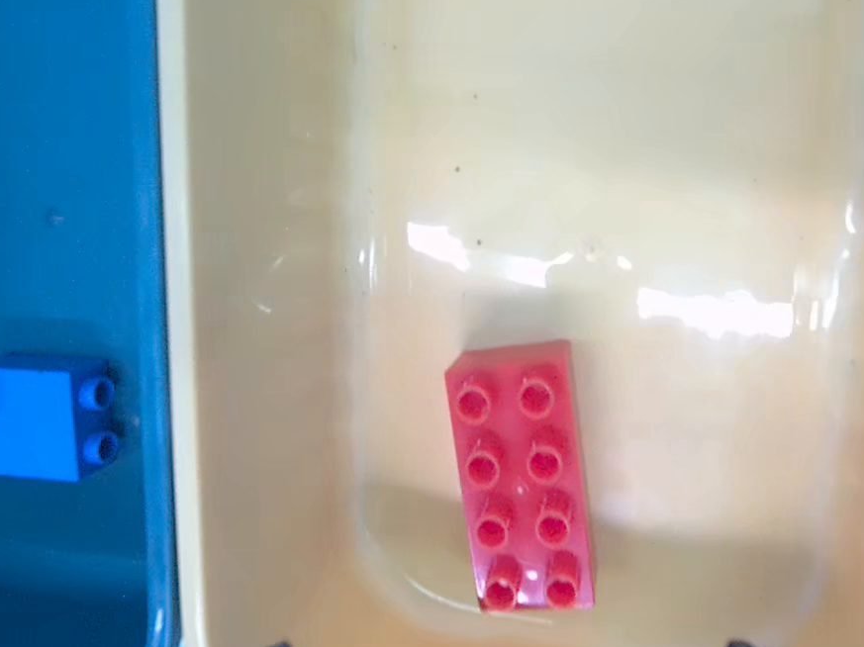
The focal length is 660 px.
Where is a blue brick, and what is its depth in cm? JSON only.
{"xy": [37, 424], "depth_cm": 19.5}
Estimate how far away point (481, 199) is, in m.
0.183
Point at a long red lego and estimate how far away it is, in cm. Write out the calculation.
Position in the image: (512, 387)
Opposite edges: (461, 487), (583, 473)
Apparent size = sqrt((583 - 461)**2 + (487 - 473)**2) = 123 px
Actual size ~ 3.1 cm
Distance from the camera = focal length * actual size / apparent size = 660 * 3.1 / 123 = 16.6 cm
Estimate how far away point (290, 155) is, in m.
0.163
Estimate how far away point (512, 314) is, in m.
0.186
